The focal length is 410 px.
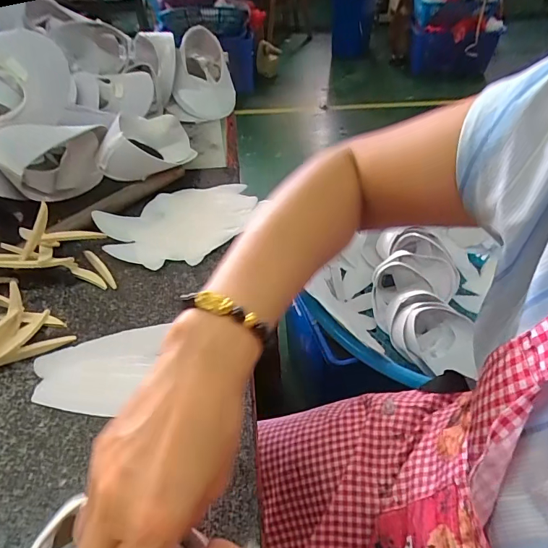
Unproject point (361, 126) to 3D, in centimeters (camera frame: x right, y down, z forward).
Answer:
(50.7, -84.9, 236.1)

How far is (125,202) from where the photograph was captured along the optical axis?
1.717 feet

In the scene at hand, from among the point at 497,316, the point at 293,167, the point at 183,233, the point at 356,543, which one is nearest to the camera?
the point at 497,316

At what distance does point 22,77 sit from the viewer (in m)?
0.47

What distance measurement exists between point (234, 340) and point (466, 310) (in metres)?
0.68

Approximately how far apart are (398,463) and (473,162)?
299 millimetres

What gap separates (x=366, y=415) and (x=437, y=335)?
31.0 centimetres

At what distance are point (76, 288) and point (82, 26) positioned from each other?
507mm

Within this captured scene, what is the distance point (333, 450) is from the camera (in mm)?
450

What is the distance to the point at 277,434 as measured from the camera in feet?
1.66

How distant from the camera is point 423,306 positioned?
0.68m

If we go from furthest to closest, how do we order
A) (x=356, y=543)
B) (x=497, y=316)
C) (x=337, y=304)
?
(x=337, y=304) > (x=356, y=543) > (x=497, y=316)

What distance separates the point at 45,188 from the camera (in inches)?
20.30

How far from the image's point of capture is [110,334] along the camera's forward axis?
39.0 cm

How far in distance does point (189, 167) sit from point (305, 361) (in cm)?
43.5

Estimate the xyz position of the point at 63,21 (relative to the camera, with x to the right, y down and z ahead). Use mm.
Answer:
(-345, -413, 669)

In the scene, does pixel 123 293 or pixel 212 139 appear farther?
pixel 212 139

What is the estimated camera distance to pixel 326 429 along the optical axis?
470 millimetres

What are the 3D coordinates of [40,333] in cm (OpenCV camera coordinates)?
(-22.4, 5.7, 39.2)

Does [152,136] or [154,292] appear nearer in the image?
[154,292]

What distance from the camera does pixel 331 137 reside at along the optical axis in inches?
90.22

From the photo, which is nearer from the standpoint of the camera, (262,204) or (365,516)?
(365,516)

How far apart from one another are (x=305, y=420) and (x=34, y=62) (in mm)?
554
